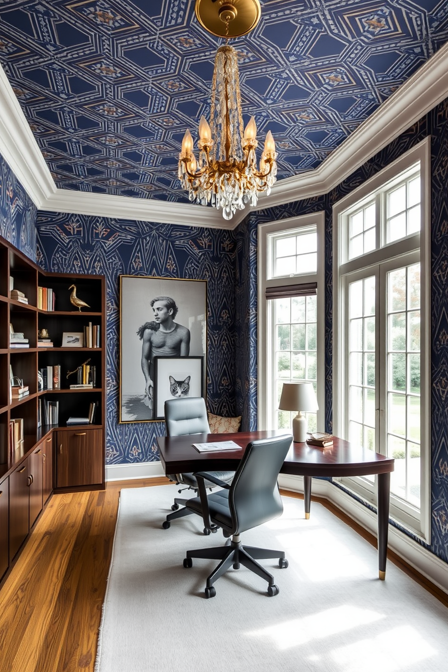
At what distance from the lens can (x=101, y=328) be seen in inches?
172

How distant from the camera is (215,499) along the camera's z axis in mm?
2734

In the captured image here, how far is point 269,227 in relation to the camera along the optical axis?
14.5 feet

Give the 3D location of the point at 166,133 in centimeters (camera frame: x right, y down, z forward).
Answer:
(-44, -156, 321)

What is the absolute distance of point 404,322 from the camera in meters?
3.00

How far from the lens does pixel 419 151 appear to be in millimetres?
2708

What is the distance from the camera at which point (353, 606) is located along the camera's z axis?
235 centimetres

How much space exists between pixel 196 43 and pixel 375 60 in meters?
1.01

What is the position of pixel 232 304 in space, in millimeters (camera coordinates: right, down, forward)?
(96, -387, 5100)

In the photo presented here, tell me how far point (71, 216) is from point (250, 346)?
94.7 inches

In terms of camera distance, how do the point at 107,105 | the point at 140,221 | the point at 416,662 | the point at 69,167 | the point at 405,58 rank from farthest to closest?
1. the point at 140,221
2. the point at 69,167
3. the point at 107,105
4. the point at 405,58
5. the point at 416,662

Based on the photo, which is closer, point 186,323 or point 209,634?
point 209,634

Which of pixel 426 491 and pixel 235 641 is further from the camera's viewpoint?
pixel 426 491

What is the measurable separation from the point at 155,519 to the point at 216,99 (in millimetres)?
3207

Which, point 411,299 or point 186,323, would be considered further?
point 186,323

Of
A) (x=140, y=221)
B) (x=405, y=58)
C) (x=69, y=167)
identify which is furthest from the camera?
(x=140, y=221)

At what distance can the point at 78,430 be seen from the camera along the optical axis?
13.7ft

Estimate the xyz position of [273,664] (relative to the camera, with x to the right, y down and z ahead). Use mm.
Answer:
(227, 1493, 1924)

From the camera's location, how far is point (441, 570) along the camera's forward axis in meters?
2.51

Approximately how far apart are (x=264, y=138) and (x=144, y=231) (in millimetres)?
1968

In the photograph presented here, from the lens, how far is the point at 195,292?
4.94m

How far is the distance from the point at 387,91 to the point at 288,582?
3.13 m

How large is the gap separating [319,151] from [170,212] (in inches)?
73.3
